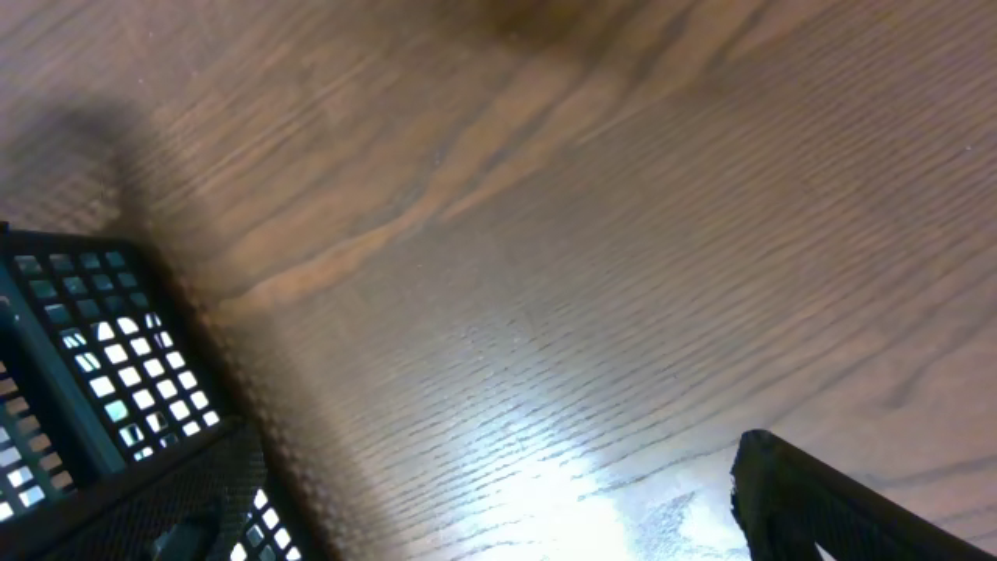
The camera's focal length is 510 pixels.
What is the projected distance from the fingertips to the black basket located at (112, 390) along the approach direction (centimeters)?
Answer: Close to 10.4 cm.
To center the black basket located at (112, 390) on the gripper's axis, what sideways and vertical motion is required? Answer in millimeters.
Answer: Move the gripper 166 mm to the left and 63 mm down.
